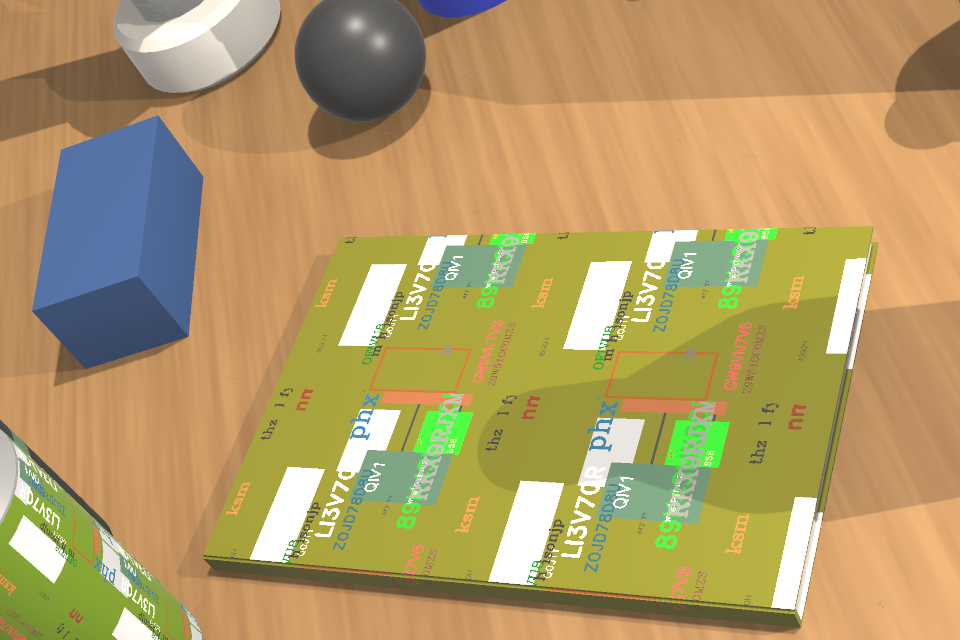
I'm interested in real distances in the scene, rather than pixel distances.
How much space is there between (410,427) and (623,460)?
0.281 feet

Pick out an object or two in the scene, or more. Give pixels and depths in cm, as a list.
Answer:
- ball (360, 57): 66.9 cm
- block (120, 244): 65.8 cm

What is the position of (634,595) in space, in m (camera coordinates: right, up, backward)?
(0.048, -0.086, -0.501)

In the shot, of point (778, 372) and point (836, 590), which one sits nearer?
point (836, 590)

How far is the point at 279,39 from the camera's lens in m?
0.78

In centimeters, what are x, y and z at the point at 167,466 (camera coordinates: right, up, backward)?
(-12.2, -5.7, -62.7)

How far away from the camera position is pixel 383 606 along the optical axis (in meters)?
0.55

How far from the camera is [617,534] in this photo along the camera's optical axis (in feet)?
1.69

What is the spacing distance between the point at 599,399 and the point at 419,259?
4.46 inches

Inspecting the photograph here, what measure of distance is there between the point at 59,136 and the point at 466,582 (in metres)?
0.38

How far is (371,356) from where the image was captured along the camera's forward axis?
1.995ft

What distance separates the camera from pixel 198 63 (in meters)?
0.76

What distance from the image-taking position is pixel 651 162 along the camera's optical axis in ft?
2.07

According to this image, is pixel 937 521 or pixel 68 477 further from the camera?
pixel 68 477

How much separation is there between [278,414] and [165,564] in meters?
0.07

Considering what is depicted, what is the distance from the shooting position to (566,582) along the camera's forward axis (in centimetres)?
51.2

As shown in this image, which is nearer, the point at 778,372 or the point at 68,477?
the point at 778,372

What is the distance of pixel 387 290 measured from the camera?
62.7cm
